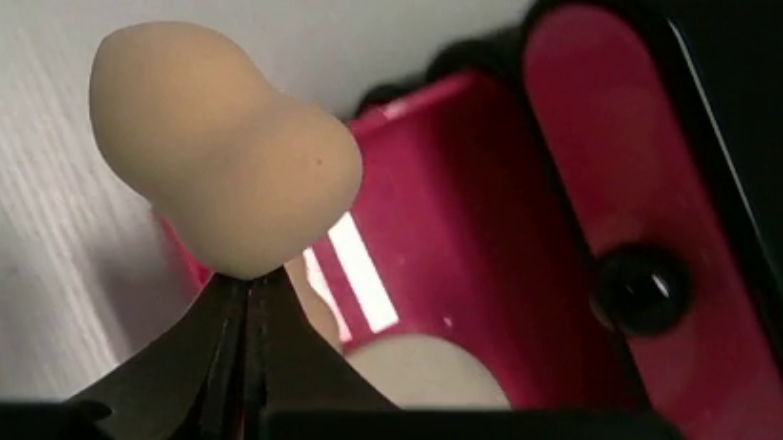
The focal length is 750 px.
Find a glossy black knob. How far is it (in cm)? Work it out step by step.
Position in the image: (641, 296)
Edges: (597, 290), (690, 290)
Size in the image = 690 - 597 = 93 px
Actual size: about 2.7 cm
Depth = focal length * actual size / size in the image = 750 * 2.7 / 93 = 21.8 cm
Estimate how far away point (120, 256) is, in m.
0.32
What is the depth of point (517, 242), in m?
0.29
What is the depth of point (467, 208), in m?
0.30
